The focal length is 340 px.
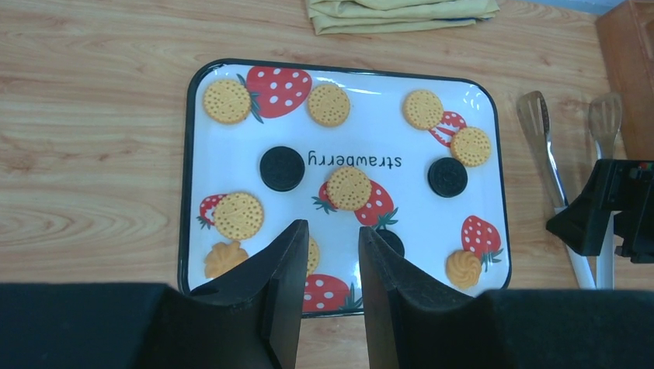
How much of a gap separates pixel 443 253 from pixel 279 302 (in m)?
0.331

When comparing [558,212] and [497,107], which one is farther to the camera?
[497,107]

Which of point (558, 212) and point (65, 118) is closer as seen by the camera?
point (65, 118)

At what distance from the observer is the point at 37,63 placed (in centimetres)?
33.4

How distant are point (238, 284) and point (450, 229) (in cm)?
34.5

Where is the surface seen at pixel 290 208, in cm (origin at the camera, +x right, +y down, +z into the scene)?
(-3.8, 2.5, 35.3)

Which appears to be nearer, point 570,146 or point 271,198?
point 271,198

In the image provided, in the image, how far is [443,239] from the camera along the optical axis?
37.8 cm

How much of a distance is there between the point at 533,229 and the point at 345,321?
25.8cm

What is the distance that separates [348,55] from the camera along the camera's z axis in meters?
0.399

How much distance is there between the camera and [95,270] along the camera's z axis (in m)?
0.313

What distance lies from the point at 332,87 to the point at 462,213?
0.208 meters

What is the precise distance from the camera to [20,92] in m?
0.327

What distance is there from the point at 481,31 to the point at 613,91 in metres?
0.215

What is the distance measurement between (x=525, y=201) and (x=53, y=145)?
20.54 inches

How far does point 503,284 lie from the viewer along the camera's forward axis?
0.370 metres

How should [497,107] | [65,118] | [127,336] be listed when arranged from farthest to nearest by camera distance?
[497,107] > [65,118] > [127,336]

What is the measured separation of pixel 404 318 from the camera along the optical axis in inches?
2.06

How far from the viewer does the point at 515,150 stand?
16.56 inches

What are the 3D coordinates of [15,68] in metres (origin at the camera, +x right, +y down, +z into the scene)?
(-0.303, -0.113, 0.329)

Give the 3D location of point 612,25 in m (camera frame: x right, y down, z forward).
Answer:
(0.400, -0.224, 0.461)

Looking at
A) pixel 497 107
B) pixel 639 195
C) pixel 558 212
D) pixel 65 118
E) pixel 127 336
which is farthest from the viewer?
pixel 497 107

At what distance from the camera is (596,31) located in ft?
1.579
